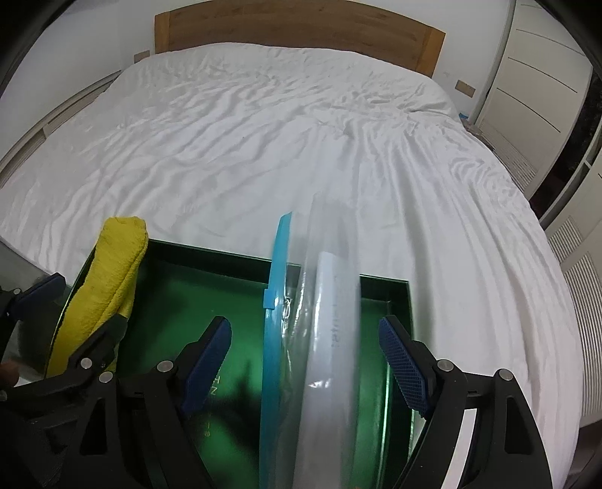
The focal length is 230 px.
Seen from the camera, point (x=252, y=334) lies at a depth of 0.162 metres.
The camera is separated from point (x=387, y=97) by 0.558 metres.
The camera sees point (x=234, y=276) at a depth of 0.184 metres.
